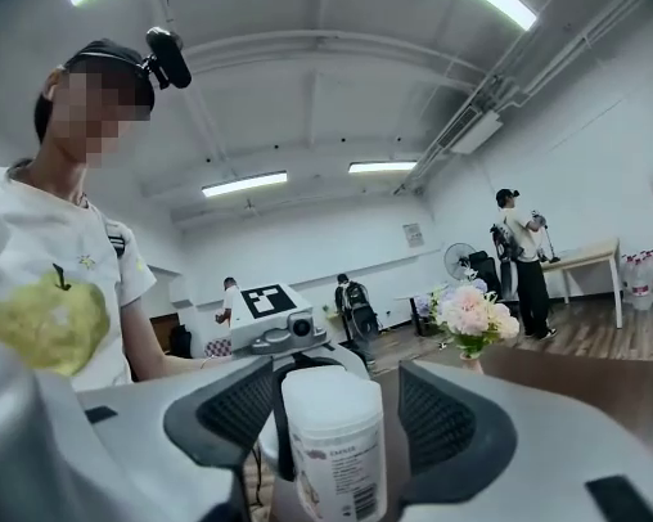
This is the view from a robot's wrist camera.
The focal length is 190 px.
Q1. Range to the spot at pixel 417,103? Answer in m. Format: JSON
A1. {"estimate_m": 2.19}

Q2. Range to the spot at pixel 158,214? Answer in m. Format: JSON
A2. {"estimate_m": 2.91}

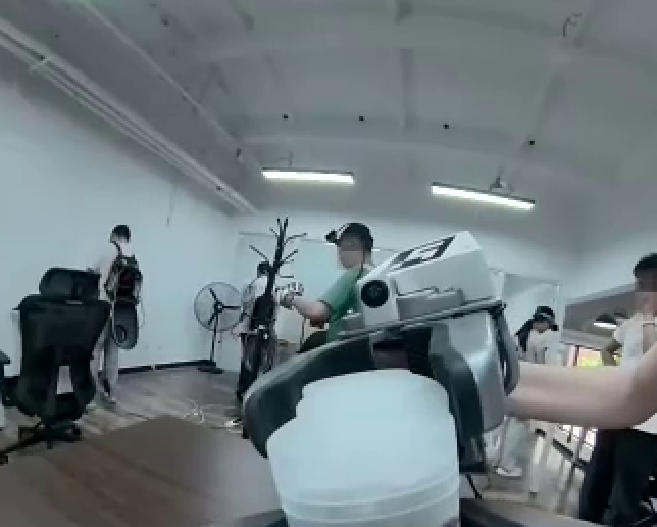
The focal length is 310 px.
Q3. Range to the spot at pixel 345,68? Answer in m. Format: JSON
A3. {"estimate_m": 3.17}

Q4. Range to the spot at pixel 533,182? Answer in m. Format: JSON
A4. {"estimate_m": 3.82}

